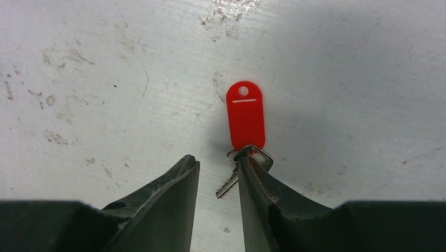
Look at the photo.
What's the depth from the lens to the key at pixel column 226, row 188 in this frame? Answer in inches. From the lens, the key at pixel column 226, row 188 is about 7.0 inches away.
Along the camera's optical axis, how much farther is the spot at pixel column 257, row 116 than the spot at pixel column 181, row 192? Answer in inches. Behind the spot at pixel column 181, row 192, at a greater camera distance, sits the spot at pixel column 257, row 116, by 2.2 inches.
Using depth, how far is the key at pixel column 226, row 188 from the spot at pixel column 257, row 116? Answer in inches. The estimated distance from the spot at pixel column 257, row 116 to the key at pixel column 226, row 188 is 2.4 inches.
